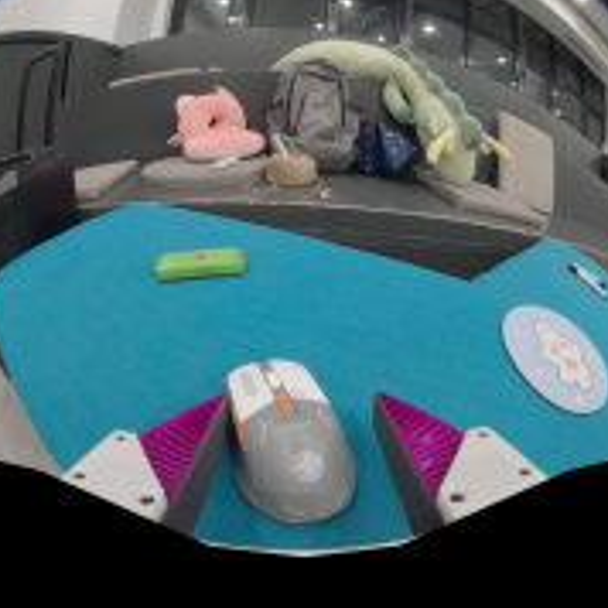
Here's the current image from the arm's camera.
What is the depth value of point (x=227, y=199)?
640 millimeters

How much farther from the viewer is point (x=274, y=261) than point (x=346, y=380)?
164 millimeters

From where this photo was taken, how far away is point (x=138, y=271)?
348 millimeters

